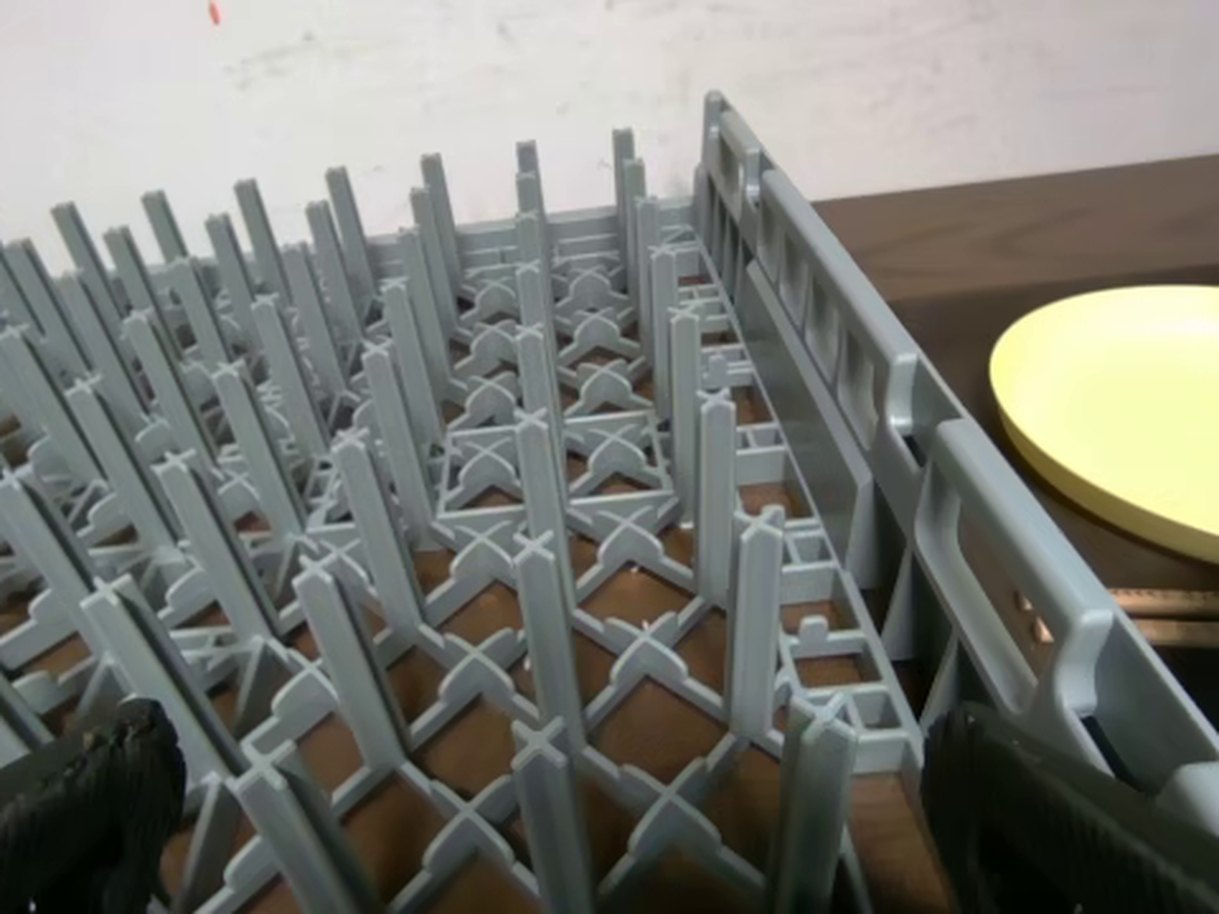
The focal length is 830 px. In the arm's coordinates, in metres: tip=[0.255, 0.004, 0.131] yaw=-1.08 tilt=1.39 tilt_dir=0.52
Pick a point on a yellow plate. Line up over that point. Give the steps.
Yellow plate: pixel (1194, 404)
Spot straight below the gripper: below the image
Offset right in the image ≈ 0.260 m
Offset up in the image ≈ 0.235 m
Image right, in the arm's axes = (cos(yaw), sin(yaw)) = (cos(-1.08), sin(-1.08)) = (0.471, -0.882)
Image up, in the arm's axes = (-sin(yaw), cos(yaw)) = (0.882, 0.471)
Move = offset right · image right + offset up · image up = 0.260 · (0.471, -0.882) + 0.235 · (0.882, 0.471) = (0.330, -0.119) m
Target = tip + move = (0.255, 0.004) + (0.330, -0.119) = (0.585, -0.115) m
Length of the move = √(0.330² + (-0.119)²) = 0.351 m
Lined up before moving (within 0.02 m)? 0.351 ≥ 0.02, so no
